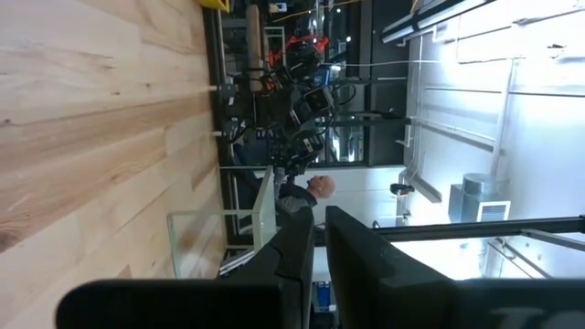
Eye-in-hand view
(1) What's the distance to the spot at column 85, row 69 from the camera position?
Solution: 269 millimeters
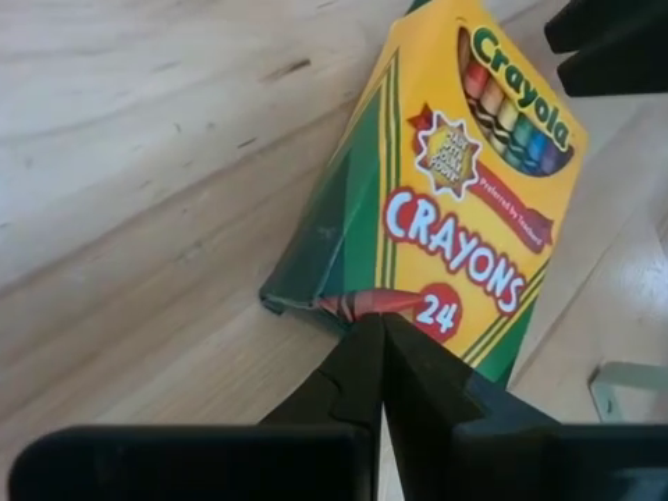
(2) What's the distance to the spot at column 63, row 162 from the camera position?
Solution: 88 millimeters
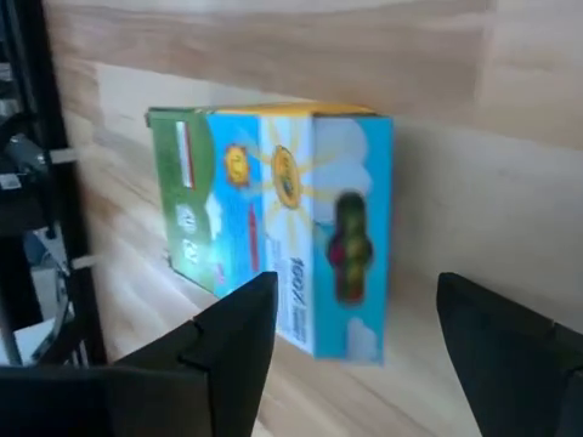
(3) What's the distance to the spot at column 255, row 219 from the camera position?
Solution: 127 millimeters
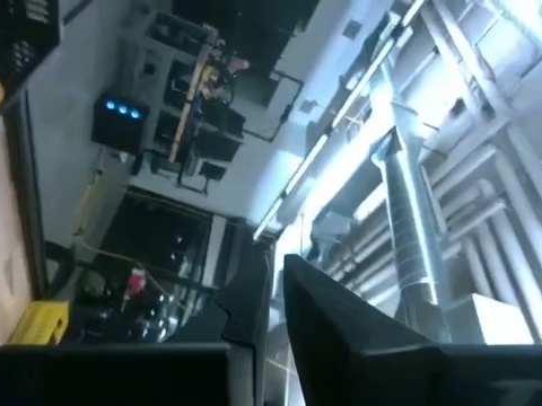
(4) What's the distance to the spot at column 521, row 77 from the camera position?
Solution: 2326 millimeters
